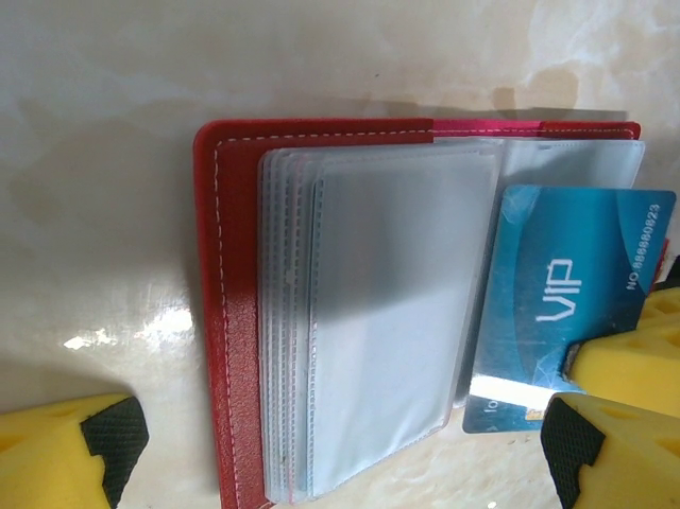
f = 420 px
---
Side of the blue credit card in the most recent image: right.
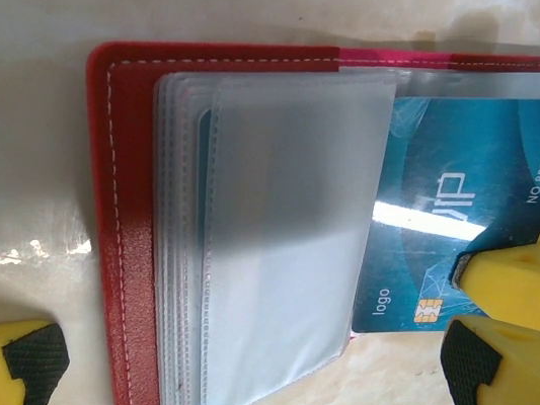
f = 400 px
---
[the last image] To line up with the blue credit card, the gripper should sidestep right.
